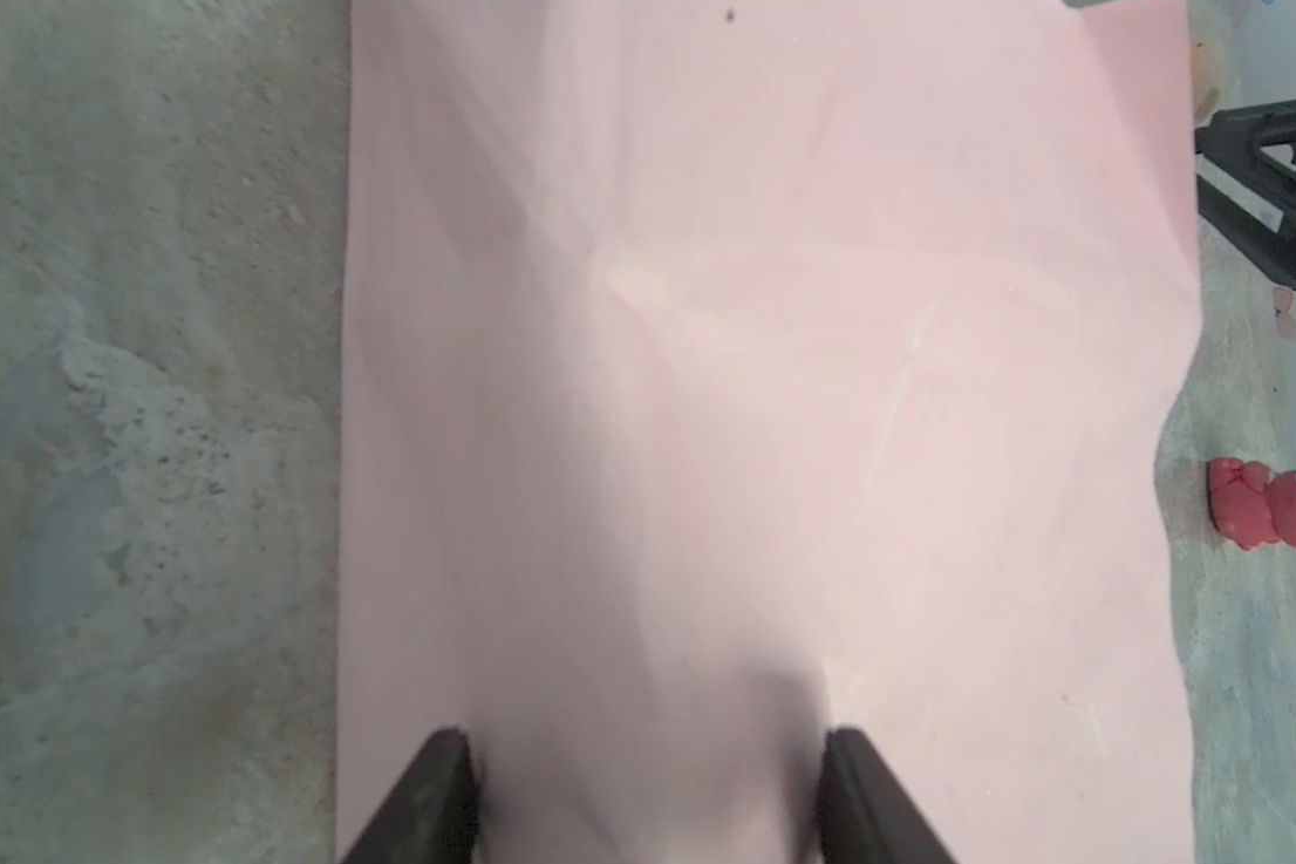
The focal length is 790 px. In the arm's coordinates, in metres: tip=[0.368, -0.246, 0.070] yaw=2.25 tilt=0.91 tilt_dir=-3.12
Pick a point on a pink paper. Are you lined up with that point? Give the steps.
Pink paper: at (704, 208)
Where the gripper would land if lowered vertically: (647, 774)
Gap right in the picture ≈ -0.009 m, ignoring height (the point only appears right of the landing spot because of the viewpoint)
Gap up in the picture ≈ 0.057 m
Picture right, in the arm's axes = (cos(yaw), sin(yaw)) = (cos(2.25), sin(2.25)) = (-0.628, 0.778)
Picture up, in the arm's axes = (-sin(yaw), cos(yaw)) = (-0.778, -0.628)
Move = gap right × picture right + gap up × picture up = -0.009 × (-0.628, 0.778) + 0.057 × (-0.778, -0.628) = (-0.039, -0.043) m
New position = tip + move = (0.368, -0.246) + (-0.039, -0.043) = (0.329, -0.289) m
Distance to move = √((-0.039)² + (-0.043)²) = 0.058 m
Lined up (within 0.02 m)? 0.058 ≥ 0.02, so no
